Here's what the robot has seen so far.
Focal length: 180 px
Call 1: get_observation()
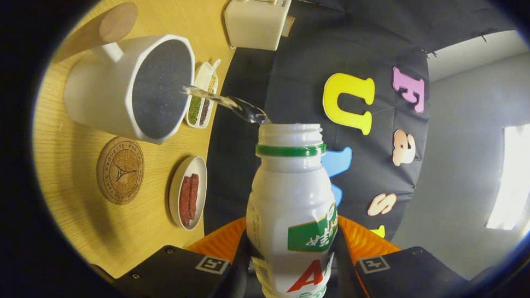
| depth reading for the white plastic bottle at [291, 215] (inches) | 3.3 |
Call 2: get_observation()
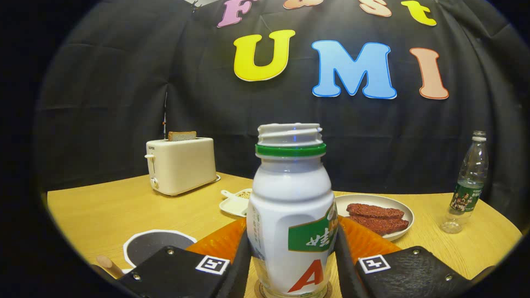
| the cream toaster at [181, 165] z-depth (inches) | 18.6 |
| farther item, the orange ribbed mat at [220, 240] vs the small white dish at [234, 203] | small white dish |
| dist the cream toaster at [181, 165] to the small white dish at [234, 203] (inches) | 8.3 |
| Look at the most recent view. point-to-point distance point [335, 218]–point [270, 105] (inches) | 27.7 |
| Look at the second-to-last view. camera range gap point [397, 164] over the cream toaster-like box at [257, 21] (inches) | 19.5 |
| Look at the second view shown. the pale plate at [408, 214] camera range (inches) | 8.4 |
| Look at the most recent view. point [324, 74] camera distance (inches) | 24.6 |
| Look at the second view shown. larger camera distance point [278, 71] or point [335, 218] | point [278, 71] |
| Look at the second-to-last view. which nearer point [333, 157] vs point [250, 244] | point [250, 244] |
